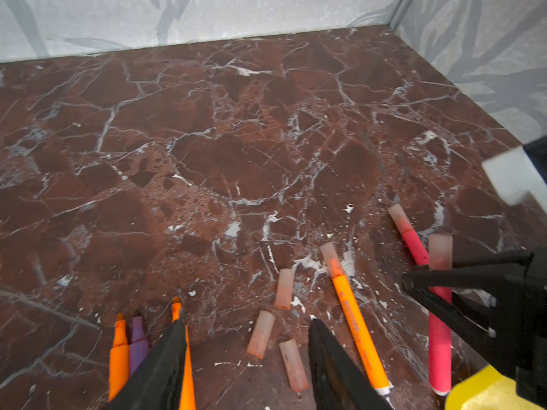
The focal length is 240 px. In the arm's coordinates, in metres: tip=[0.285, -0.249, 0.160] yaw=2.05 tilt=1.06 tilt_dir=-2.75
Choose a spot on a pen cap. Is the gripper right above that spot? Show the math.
Pen cap: pixel (329, 253)
Where the gripper would land: (222, 353)
Offset right in the picture ≈ 0.115 m
Offset up in the picture ≈ 0.088 m
Picture right, in the arm's axes = (cos(yaw), sin(yaw)) = (cos(2.05), sin(2.05)) = (-0.461, 0.887)
Picture up, in the arm's axes = (-sin(yaw), cos(yaw)) = (-0.887, -0.461)
Move = offset right × picture right + offset up × picture up = 0.115 × (-0.461, 0.887) + 0.088 × (-0.887, -0.461) = (-0.131, 0.061) m
Goal = tip + move = (0.285, -0.249) + (-0.131, 0.061) = (0.154, -0.188) m
Distance to move = √((-0.131)² + 0.061²) = 0.145 m
Lined up (within 0.02 m)? 0.145 ≥ 0.02, so no
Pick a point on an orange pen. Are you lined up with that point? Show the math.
Orange pen: pixel (376, 373)
Where the gripper would land: (222, 353)
Offset right in the picture ≈ 0.139 m
Offset up in the picture ≈ -0.017 m
Picture right, in the arm's axes = (cos(yaw), sin(yaw)) = (cos(2.05), sin(2.05)) = (-0.461, 0.887)
Picture up, in the arm's axes = (-sin(yaw), cos(yaw)) = (-0.887, -0.461)
Move = offset right × picture right + offset up × picture up = 0.139 × (-0.461, 0.887) + (-0.017) × (-0.887, -0.461) = (-0.049, 0.131) m
Goal = tip + move = (0.285, -0.249) + (-0.049, 0.131) = (0.236, -0.118) m
Distance to move = √((-0.049)² + 0.131²) = 0.140 m
Lined up (within 0.02 m)? 0.140 ≥ 0.02, so no
